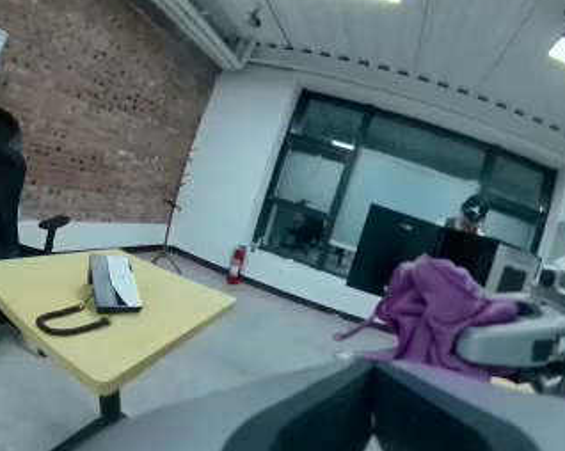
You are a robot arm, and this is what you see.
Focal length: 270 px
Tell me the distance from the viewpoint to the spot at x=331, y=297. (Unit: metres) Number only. 3.0
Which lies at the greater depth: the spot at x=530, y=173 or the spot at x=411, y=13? spot at x=530, y=173
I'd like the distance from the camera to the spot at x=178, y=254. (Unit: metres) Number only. 3.6
